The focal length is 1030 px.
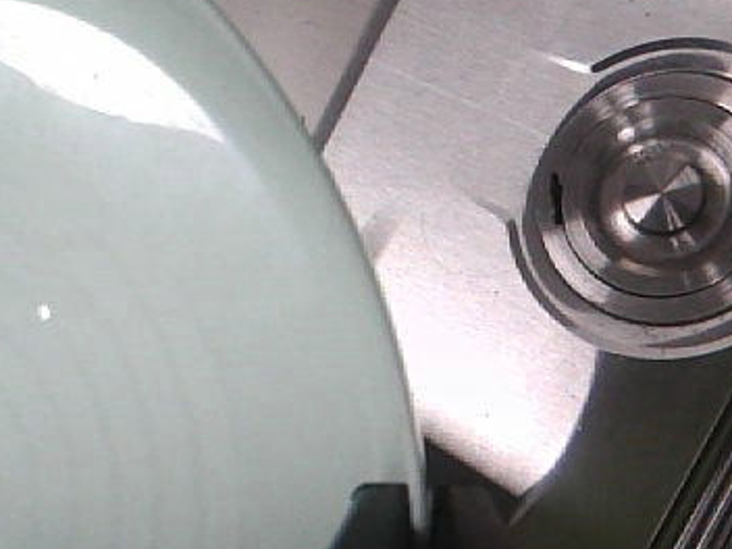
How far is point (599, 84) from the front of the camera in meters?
0.432

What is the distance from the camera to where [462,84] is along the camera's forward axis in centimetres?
46.2

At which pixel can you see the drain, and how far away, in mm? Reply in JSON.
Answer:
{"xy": [670, 200], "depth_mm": 409}

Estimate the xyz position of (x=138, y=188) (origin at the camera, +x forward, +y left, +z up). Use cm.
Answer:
(14.7, 3.2, 1.2)

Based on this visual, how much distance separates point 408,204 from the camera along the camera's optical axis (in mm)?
461

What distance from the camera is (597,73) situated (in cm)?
43.2

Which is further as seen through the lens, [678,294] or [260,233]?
[678,294]

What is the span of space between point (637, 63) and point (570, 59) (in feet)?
0.097

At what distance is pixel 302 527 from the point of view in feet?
0.454

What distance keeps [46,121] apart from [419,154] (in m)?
0.321

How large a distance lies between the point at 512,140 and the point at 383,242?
0.073m

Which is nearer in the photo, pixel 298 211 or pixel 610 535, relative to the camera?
pixel 298 211

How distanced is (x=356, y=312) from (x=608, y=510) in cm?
29.0

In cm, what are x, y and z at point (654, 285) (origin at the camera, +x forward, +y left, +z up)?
(40.6, -11.6, -0.5)

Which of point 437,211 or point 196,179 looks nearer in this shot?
point 196,179

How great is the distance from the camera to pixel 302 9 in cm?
51.2

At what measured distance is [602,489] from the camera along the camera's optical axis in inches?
15.53

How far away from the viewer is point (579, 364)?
41.0 centimetres
